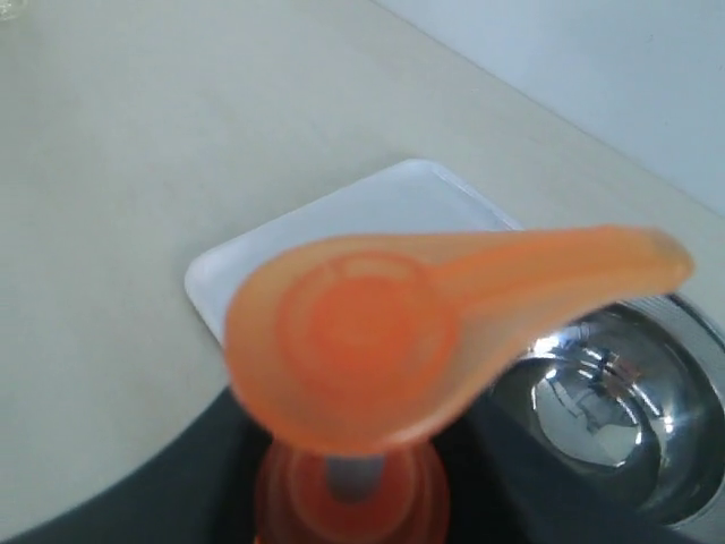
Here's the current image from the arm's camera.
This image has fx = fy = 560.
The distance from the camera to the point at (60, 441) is 13 inches.
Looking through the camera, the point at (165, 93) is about 25 inches away.
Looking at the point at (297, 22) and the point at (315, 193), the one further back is the point at (297, 22).
